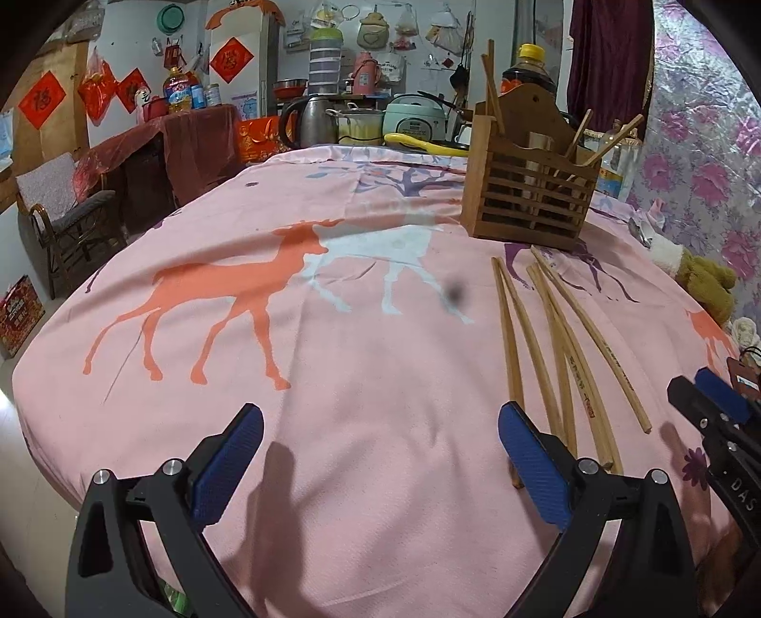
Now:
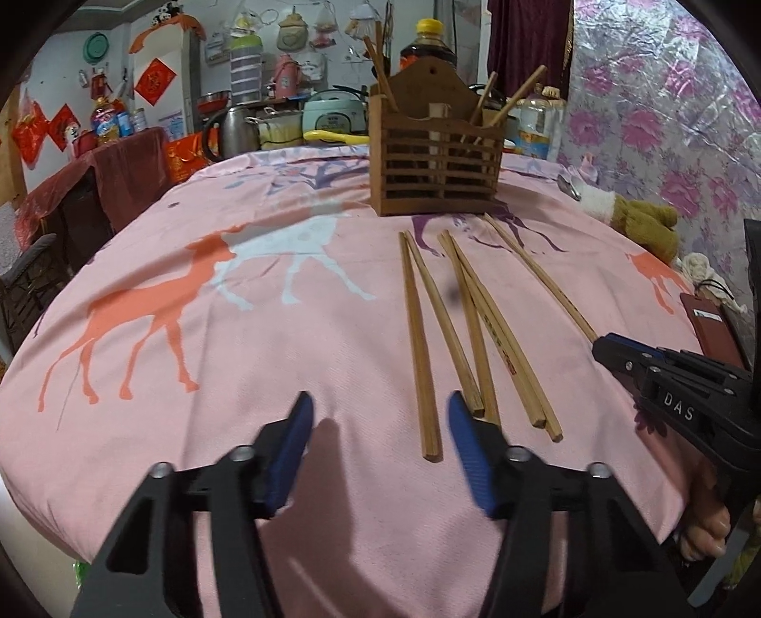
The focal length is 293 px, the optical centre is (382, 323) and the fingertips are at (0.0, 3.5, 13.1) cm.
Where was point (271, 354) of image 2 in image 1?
[370, 364]
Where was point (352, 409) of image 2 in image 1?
[453, 432]
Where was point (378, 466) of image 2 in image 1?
[474, 490]
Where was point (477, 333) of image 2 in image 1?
[564, 373]
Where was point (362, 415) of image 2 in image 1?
[462, 439]
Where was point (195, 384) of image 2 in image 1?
[286, 382]
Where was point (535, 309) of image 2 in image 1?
[610, 356]
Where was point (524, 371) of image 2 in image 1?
[601, 416]
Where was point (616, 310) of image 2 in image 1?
[678, 367]
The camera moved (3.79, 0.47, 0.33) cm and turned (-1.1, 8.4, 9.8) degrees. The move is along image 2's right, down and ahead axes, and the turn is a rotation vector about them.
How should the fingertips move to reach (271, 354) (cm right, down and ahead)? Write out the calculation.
In image 1: (370, 364)
Lens distortion: too large to triangulate
Depth by eye ~ 15.8 cm
Right of the camera ~ -6.3 cm
Down from the camera ~ 1.8 cm
Offset = (right, down, depth) - fingertips = (-6.3, 1.8, 15.8) - (0.0, 3.5, 13.1) = (-6.3, -1.7, 2.7) cm
Between the fingers? no
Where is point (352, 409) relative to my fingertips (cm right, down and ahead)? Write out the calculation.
In image 1: (453, 432)
Lens distortion: too large to triangulate
Depth by eye ~ 13.6 cm
Right of the camera = (x - centre x) * depth / focal length = (352 - 382) * 13.6 / 293 = -1.4 cm
Down from the camera = (y - centre y) * depth / focal length = (409 - 323) * 13.6 / 293 = 4.0 cm
Offset = (right, down, depth) - fingertips = (-1.4, 4.0, 13.6) - (0.0, 3.5, 13.1) = (-1.4, 0.5, 0.5) cm
Between the fingers? yes
